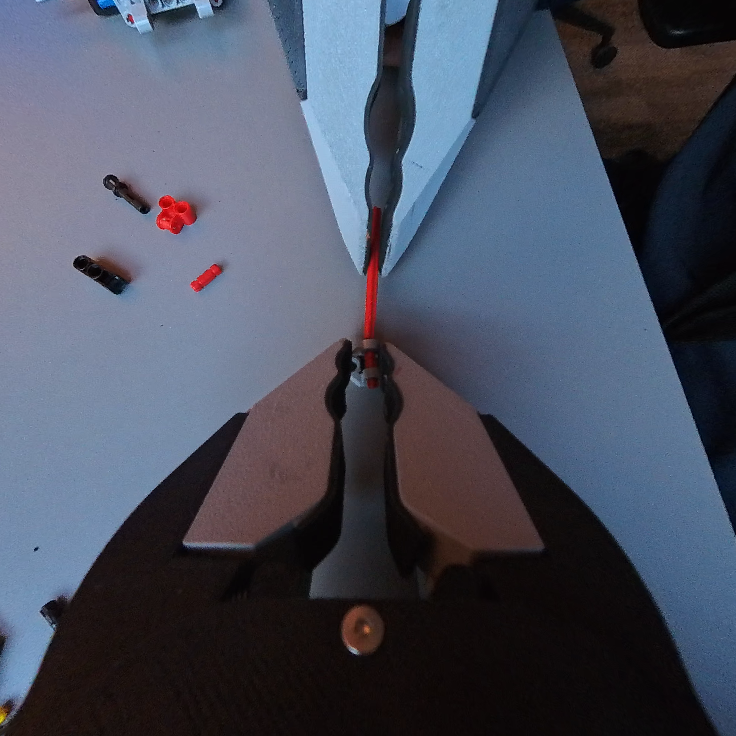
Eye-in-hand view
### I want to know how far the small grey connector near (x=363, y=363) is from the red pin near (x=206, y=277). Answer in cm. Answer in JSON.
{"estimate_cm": 8.3}

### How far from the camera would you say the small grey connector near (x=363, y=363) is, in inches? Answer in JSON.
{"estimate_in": 5.9}

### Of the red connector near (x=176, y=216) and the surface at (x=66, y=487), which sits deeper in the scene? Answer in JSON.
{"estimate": "red connector near (x=176, y=216)"}

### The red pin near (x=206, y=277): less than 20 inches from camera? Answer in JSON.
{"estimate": true}

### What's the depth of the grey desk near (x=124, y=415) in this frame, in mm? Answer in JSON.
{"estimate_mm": 152}

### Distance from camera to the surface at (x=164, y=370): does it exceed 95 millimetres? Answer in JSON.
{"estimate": true}

